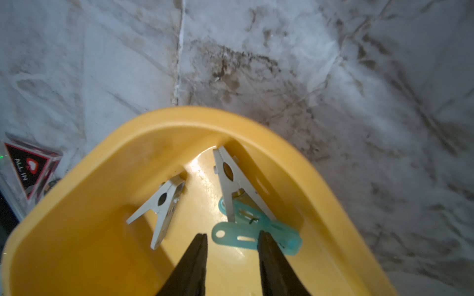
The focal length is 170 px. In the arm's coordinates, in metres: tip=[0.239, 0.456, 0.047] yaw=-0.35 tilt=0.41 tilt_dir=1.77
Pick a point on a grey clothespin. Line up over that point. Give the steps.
Grey clothespin: pixel (232, 184)
Spot straight below the gripper: (239, 227)
Error right in the picture ≈ -0.005 m
Error up in the picture ≈ 0.026 m
Picture right, in the arm's axes = (cos(yaw), sin(yaw)) = (cos(-0.35), sin(-0.35)) = (0.939, -0.343)
Picture up, in the arm's axes = (-sin(yaw), cos(yaw)) = (0.343, 0.939)
Move = error right × picture right + error up × picture up = -0.005 × (0.939, -0.343) + 0.026 × (0.343, 0.939) = (0.004, 0.026) m
Target = tip + move = (0.239, 0.456) + (0.004, 0.026) = (0.243, 0.482) m
Length of the move = √(0.004² + 0.026²) = 0.026 m
Already lined up (within 0.02 m)? 0.026 ≥ 0.02, so no
